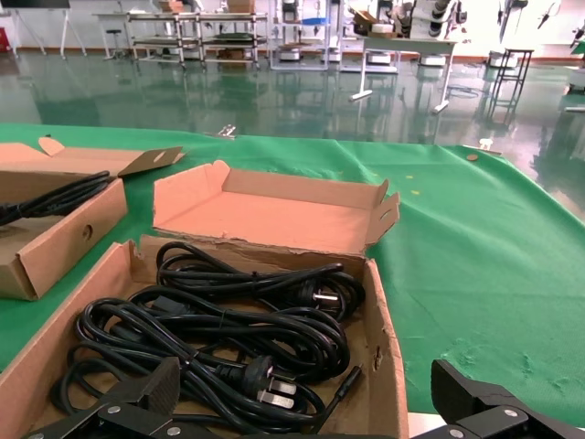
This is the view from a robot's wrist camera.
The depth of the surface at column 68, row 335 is 27.0 centimetres.
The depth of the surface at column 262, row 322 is 28.8 centimetres.
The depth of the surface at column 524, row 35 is 387.9 centimetres.
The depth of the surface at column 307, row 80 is 403.1 centimetres.
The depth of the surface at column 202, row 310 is 30.6 centimetres.
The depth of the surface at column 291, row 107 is 327.5 centimetres.
